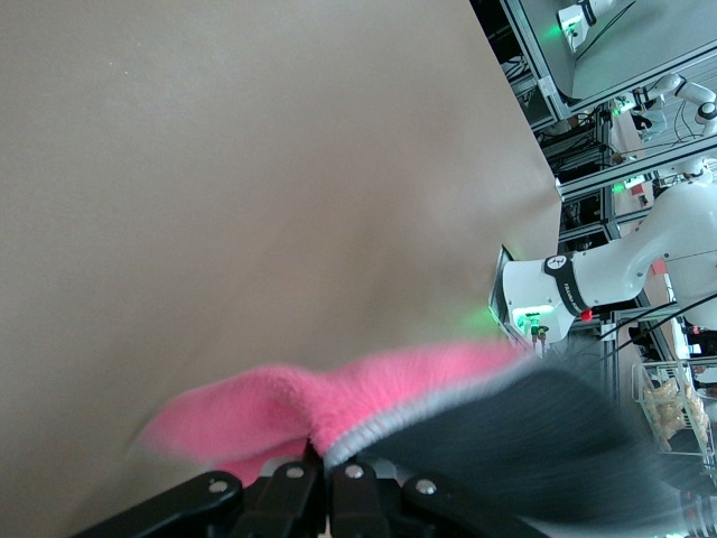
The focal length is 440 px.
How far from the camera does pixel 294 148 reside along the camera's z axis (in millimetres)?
545

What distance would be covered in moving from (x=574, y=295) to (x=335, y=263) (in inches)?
21.21

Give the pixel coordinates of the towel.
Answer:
[371,409]

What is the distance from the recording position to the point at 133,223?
374 mm

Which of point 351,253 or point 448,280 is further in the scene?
point 448,280

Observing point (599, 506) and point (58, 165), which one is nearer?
point (599, 506)

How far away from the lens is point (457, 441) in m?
0.160

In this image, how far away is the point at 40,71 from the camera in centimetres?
34.6

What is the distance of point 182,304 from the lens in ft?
1.284

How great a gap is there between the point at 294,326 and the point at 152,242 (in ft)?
0.560

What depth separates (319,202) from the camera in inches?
22.00

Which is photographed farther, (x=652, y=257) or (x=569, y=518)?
(x=652, y=257)

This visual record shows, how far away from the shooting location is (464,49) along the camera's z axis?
3.602ft

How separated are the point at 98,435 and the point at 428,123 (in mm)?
744

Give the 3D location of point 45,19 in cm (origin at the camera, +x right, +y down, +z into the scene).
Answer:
(-26.2, -21.1, 35.8)

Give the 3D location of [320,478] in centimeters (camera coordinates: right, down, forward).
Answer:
(-1.2, 5.9, 12.5)

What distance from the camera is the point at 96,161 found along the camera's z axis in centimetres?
36.3

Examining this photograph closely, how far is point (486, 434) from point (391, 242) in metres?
0.505
